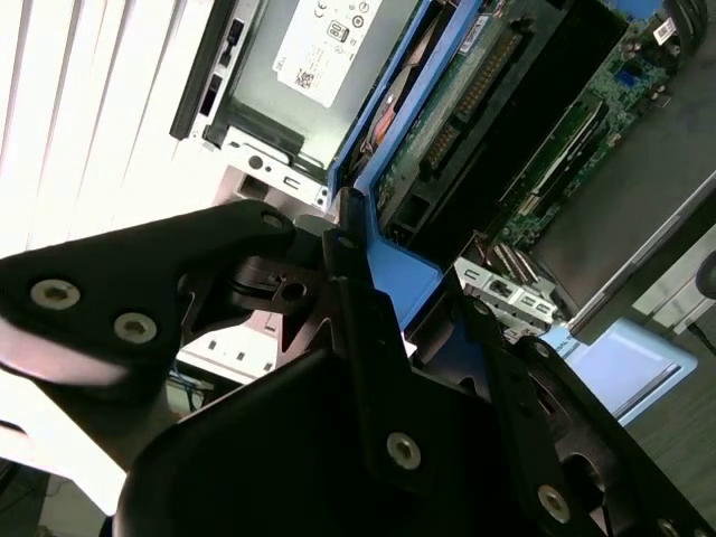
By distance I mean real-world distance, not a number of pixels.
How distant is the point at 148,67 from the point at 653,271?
47.3 cm

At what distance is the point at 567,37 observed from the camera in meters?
0.111

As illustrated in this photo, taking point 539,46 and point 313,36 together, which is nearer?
point 539,46

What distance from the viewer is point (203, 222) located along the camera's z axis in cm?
9.7

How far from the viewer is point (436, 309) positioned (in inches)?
5.28

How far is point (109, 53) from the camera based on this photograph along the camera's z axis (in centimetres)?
41.1

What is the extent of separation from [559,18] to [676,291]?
561 mm

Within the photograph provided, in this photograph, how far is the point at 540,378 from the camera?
0.376ft

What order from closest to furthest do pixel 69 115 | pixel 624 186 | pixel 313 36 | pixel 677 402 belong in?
pixel 313 36
pixel 624 186
pixel 69 115
pixel 677 402

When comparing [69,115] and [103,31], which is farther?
[69,115]

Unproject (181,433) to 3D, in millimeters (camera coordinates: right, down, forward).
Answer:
(-24, 23, 61)

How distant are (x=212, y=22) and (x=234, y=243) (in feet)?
0.686

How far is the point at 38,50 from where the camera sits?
1.348 feet

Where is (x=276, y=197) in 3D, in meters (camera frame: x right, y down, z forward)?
(-0.086, -0.074, 0.476)

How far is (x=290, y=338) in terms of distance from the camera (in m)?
0.109

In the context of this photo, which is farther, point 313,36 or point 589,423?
point 313,36

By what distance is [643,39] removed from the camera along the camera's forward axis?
1.261ft

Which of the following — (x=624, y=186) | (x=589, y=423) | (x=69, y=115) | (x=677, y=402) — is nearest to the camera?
(x=589, y=423)

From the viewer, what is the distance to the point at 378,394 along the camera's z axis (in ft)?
0.241

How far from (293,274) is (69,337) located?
52 mm

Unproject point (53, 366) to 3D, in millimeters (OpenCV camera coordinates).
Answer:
(-44, 15, 64)

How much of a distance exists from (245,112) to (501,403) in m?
0.255

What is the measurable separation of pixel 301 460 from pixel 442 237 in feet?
0.296
